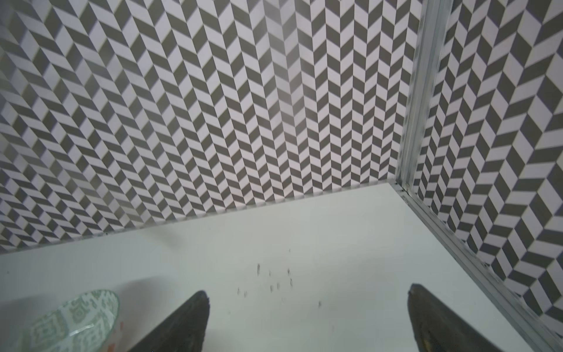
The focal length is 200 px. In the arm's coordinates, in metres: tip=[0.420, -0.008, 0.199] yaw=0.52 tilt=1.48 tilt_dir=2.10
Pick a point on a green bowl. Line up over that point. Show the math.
Green bowl: pixel (73, 320)
Where the gripper would land: below the picture
Offset right in the picture: about -0.307 m
Offset up in the picture: about 0.076 m
Picture right, in the arm's axes = (cos(yaw), sin(yaw)) = (cos(0.52), sin(0.52)) = (0.868, 0.497)
Picture up, in the arm's axes = (-sin(yaw), cos(yaw)) = (-0.497, 0.868)
Move = offset right * picture right + offset up * picture up = -0.307 * (0.868, 0.497) + 0.076 * (-0.497, 0.868) = (-0.304, -0.087) m
Target = tip + move = (0.420, -0.008) + (-0.304, -0.087) = (0.116, -0.095) m
Distance to move = sqrt((-0.304)^2 + (-0.087)^2) = 0.316 m
Lined up already (within 0.02 m)? 0.316 >= 0.02, so no
